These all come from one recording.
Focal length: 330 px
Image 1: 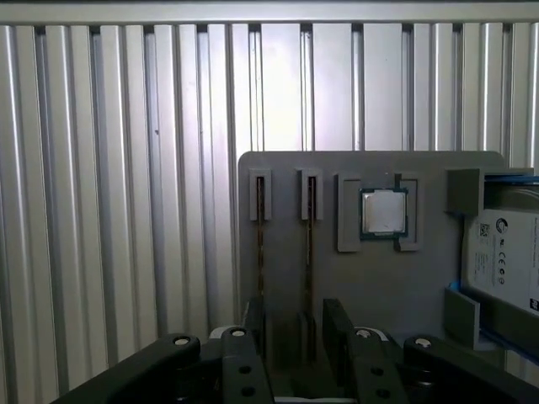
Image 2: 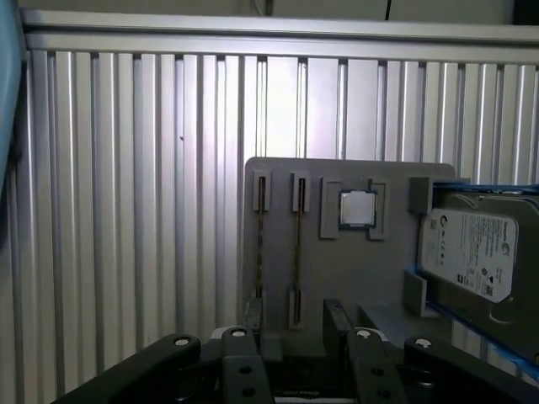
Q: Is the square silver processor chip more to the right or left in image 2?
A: right
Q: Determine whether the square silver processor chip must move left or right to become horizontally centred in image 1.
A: left
